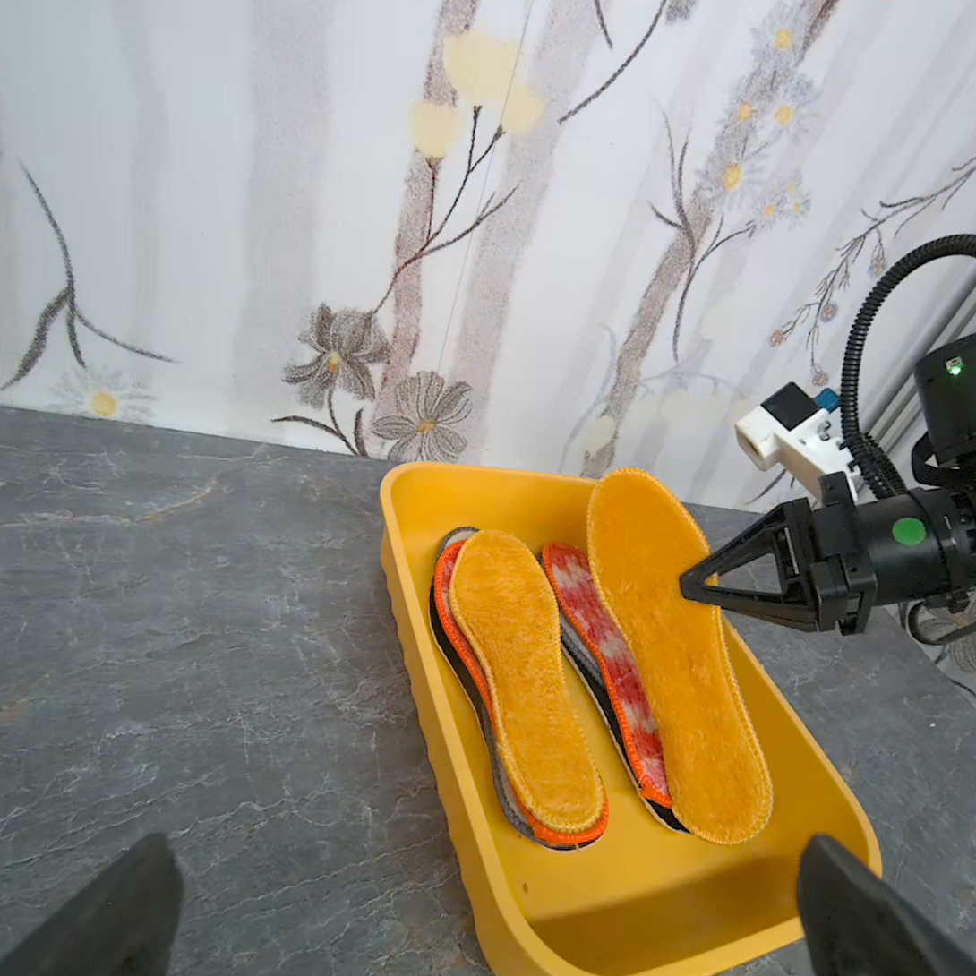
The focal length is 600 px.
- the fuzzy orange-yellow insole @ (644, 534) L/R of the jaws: Right
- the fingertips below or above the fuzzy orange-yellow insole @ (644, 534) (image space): Below
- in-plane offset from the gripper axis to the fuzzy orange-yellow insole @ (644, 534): Right: 105 mm; down: 105 mm
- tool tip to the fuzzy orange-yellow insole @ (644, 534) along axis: 312 mm
